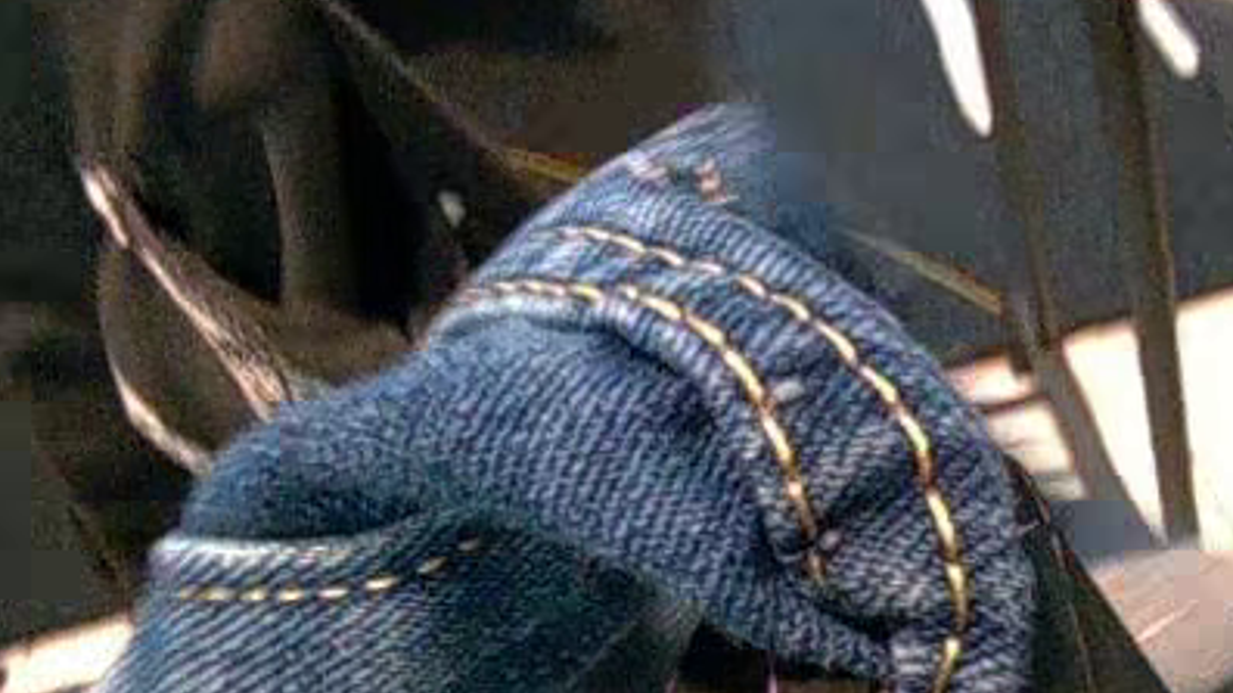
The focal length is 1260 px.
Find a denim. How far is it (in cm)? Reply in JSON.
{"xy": [663, 396], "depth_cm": 7.4}
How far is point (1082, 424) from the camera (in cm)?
90.2
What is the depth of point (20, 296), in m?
0.312
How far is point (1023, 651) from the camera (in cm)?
7.2
